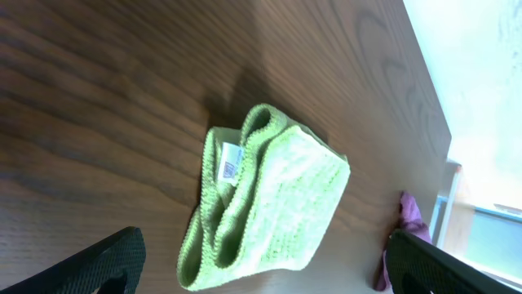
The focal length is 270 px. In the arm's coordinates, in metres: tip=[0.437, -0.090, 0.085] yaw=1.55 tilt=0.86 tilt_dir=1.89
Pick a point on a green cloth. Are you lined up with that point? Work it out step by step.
Green cloth: pixel (259, 221)
Where the gripper would land, going straight down: (144, 181)
Gap right in the image: about 0.059 m
Gap up in the image: about -0.034 m
Image right, in the arm's axes = (cos(yaw), sin(yaw)) = (cos(1.55), sin(1.55)) = (0.021, 1.000)
Image up, in the arm's axes = (-sin(yaw), cos(yaw)) = (-1.000, 0.021)
Move = gap right * image right + gap up * image up = 0.059 * (0.021, 1.000) + (-0.034) * (-1.000, 0.021) = (0.035, 0.058) m
Target = tip + move = (0.437, -0.090) + (0.035, 0.058) = (0.472, -0.032) m
Distance to move = sqrt(0.035^2 + 0.058^2) = 0.068 m
Lined up (within 0.02 m)? 0.068 >= 0.02, so no
